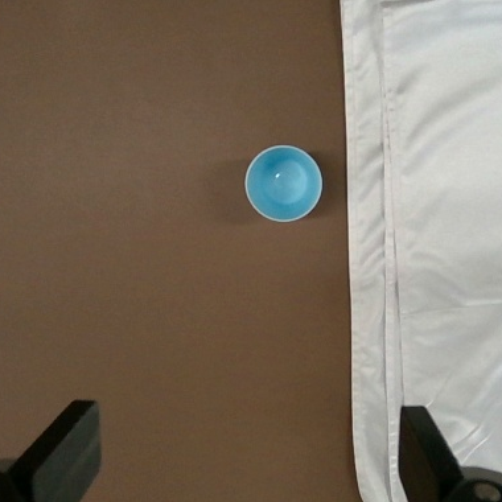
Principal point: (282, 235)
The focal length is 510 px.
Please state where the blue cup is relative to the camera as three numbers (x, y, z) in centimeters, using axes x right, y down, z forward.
[0.1, -6.0, 58.3]

